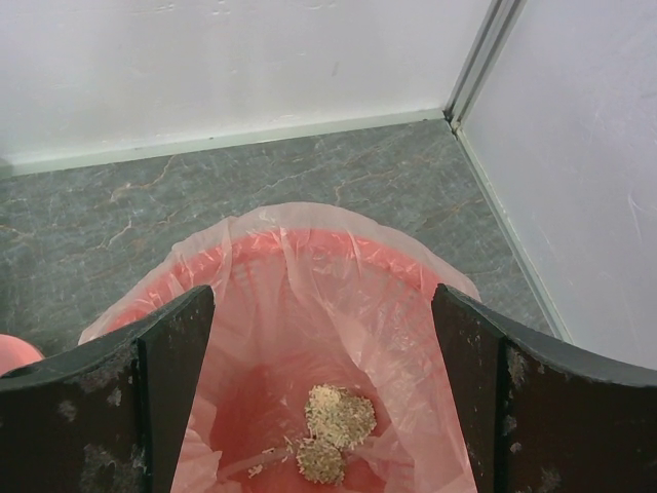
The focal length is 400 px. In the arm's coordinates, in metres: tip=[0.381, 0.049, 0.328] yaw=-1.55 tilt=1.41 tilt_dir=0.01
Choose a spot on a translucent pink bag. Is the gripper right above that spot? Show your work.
Translucent pink bag: pixel (324, 290)
Where the gripper would land: (306, 412)
Offset right in the image ≈ 0.008 m
Offset up in the image ≈ 0.051 m
Image right, in the arm's axes = (cos(yaw), sin(yaw)) = (cos(-1.55), sin(-1.55)) = (0.021, -1.000)
Image up, in the arm's axes = (-sin(yaw), cos(yaw)) = (1.000, 0.021)
Move = offset right × image right + offset up × image up = 0.008 × (0.021, -1.000) + 0.051 × (1.000, 0.021) = (0.051, -0.007) m
New position = tip + move = (0.381, 0.049) + (0.051, -0.007) = (0.432, 0.042) m
Distance to move = √(0.051² + (-0.007)²) = 0.051 m
Lined up (within 0.02 m)? 0.051 ≥ 0.02, so no
